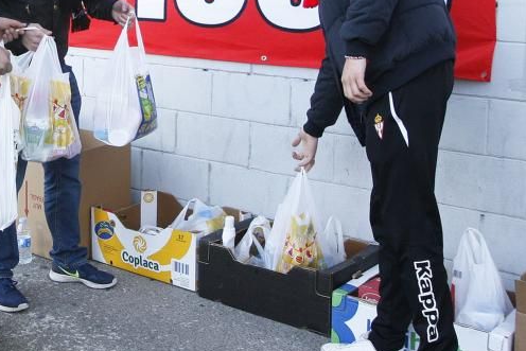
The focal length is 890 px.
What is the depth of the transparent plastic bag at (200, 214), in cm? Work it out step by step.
Endpoints: (179, 212), (222, 227)
True size ≈ 21.1 cm
Size in the image = √((222 - 179)² + (227 - 212)²) = 46 px
Depth = focal length · true size / size in the image = 890 · 21.1 / 46 = 408.2 cm
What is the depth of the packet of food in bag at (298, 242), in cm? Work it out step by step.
Endpoints: (302, 213), (302, 267)
True size ≈ 21.2 cm
Size in the image = 267 - 213 = 54 px
Depth = focal length · true size / size in the image = 890 · 21.2 / 54 = 349.4 cm
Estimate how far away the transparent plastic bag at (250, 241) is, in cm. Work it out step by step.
Endpoints: (260, 215), (254, 266)
True size ≈ 21.7 cm
Size in the image = √((260 - 254)² + (266 - 215)²) = 51 px
Depth = focal length · true size / size in the image = 890 · 21.7 / 51 = 378.7 cm
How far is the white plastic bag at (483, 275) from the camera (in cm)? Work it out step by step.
Endpoints: (463, 232), (498, 325)
True size ≈ 34.3 cm
Size in the image = √((498 - 463)² + (325 - 232)²) = 99 px
Depth = focal length · true size / size in the image = 890 · 34.3 / 99 = 308.4 cm
